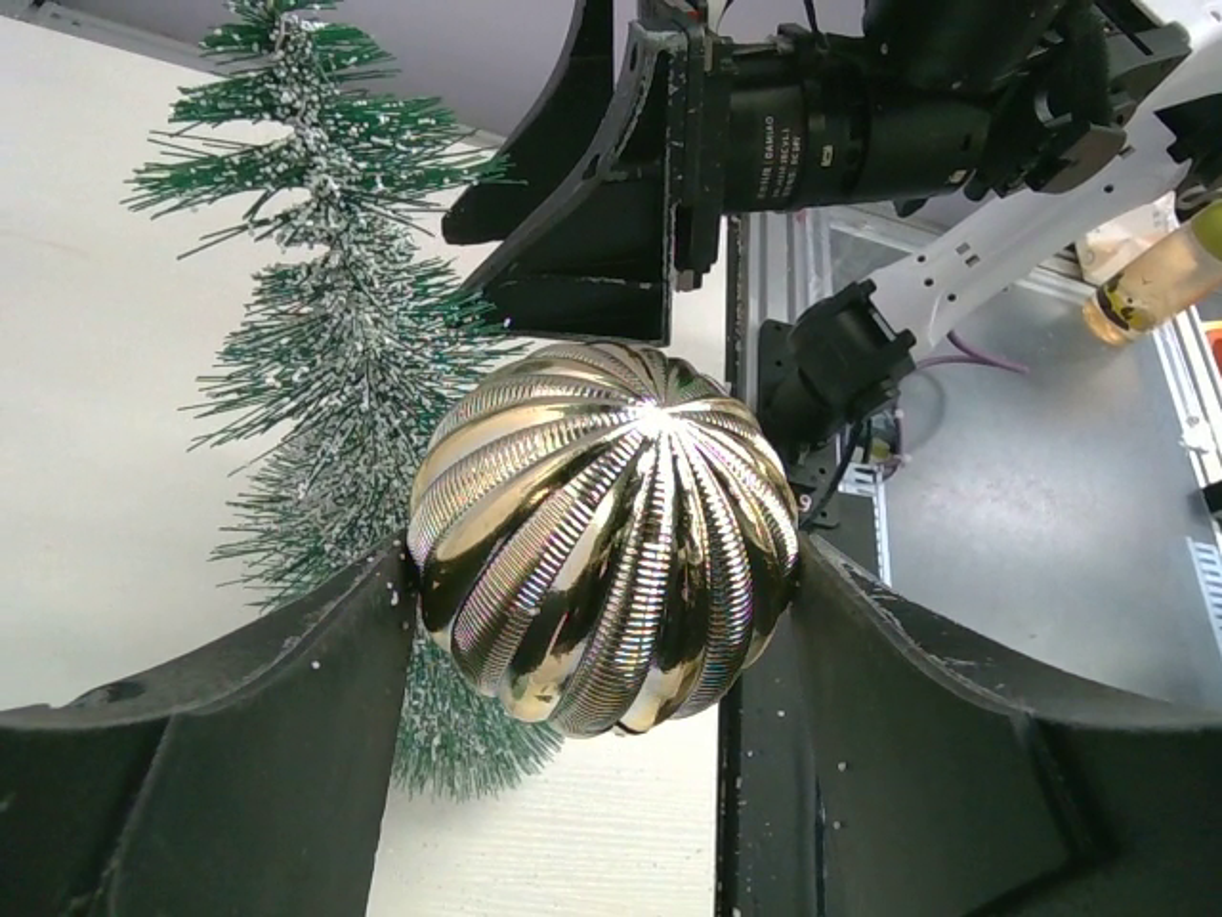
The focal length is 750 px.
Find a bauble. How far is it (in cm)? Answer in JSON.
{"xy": [608, 535], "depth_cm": 12.4}
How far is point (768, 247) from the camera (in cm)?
74.3
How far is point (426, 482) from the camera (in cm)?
13.8
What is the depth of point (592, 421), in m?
0.130
